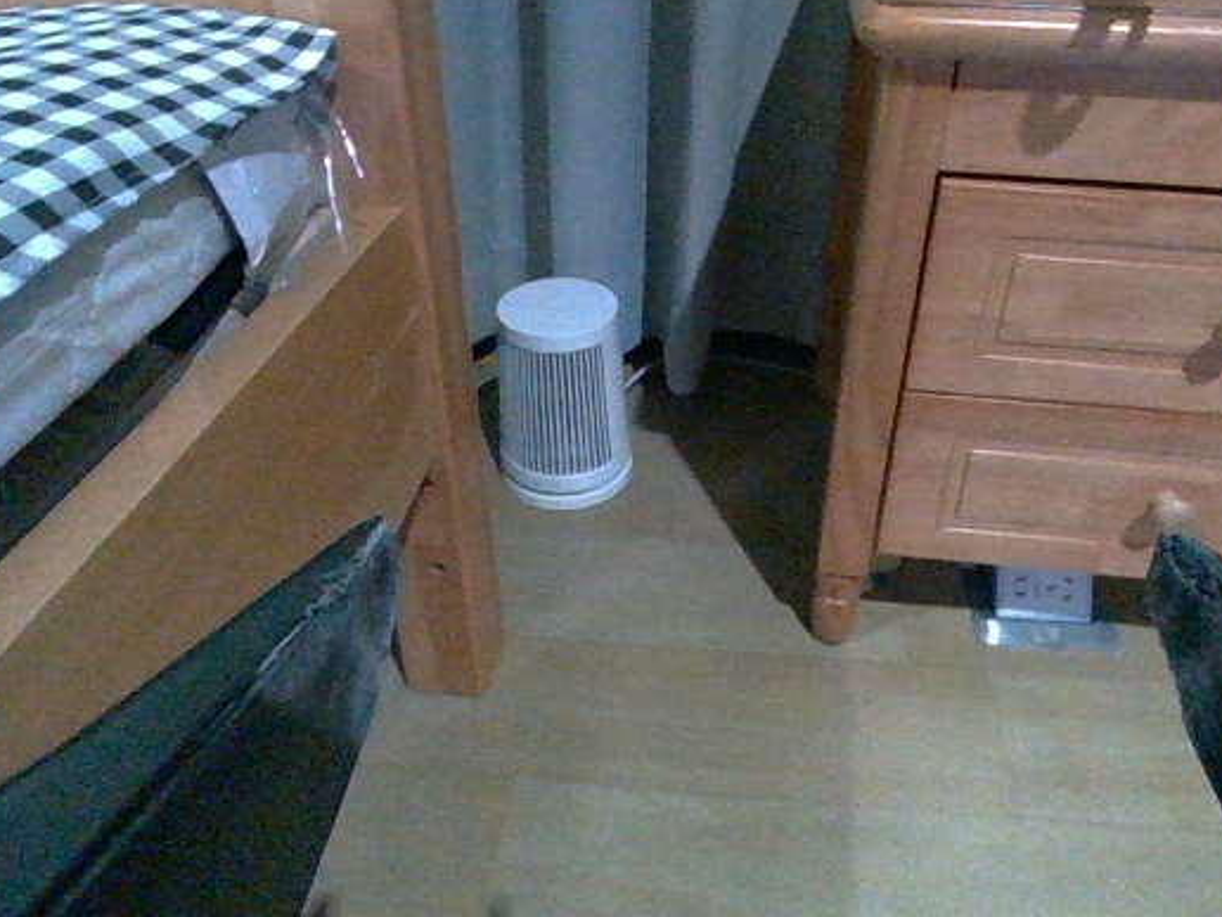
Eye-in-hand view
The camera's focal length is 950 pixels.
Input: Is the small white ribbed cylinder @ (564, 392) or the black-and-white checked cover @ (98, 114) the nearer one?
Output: the black-and-white checked cover
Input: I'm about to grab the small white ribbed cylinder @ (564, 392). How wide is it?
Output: approx. 0.117 m
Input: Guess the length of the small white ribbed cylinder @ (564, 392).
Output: approx. 0.219 m
